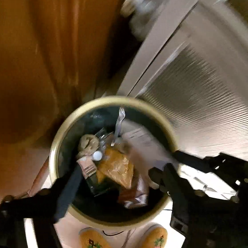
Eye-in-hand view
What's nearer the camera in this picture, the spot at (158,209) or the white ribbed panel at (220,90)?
white ribbed panel at (220,90)
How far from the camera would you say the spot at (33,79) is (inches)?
4.0
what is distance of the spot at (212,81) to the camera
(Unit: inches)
4.3
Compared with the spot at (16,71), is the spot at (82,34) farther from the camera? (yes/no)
Yes.
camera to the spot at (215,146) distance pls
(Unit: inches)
7.8
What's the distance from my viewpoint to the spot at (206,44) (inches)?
3.2
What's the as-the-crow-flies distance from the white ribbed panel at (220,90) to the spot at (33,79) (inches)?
7.1
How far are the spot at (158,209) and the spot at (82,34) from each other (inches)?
10.7
